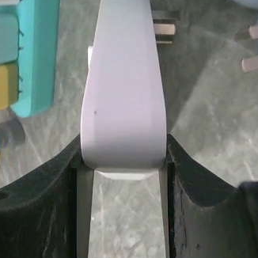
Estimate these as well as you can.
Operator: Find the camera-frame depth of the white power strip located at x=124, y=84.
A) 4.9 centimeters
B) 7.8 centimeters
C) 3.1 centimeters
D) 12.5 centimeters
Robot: D)
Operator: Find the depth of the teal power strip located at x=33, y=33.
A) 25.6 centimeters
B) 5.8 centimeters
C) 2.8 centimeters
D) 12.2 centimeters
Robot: A)
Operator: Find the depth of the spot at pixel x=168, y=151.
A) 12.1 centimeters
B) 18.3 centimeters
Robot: A)
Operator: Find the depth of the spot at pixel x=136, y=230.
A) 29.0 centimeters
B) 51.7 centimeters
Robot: A)
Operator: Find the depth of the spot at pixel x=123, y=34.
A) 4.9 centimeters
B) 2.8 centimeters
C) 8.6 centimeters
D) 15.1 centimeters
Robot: D)
